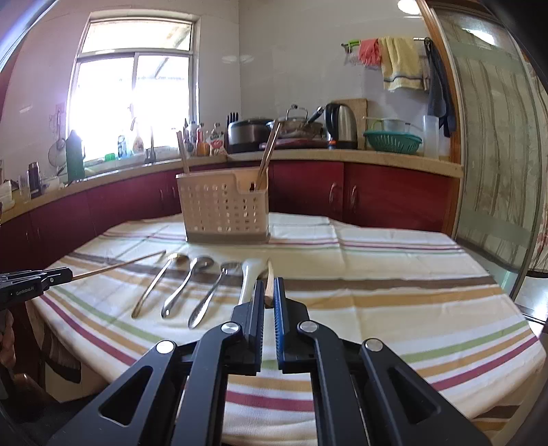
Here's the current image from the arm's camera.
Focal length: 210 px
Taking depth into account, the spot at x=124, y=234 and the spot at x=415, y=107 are 144.1 cm apart.
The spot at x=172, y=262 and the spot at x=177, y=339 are 19.2 cm apart.
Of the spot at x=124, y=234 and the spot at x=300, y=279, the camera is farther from the spot at x=124, y=234.
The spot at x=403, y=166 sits 51.8 cm from the camera.
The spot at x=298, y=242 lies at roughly 42.0 cm from the camera.
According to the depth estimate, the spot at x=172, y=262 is 35.8 cm from the camera.
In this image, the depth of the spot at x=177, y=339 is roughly 19.4 cm.
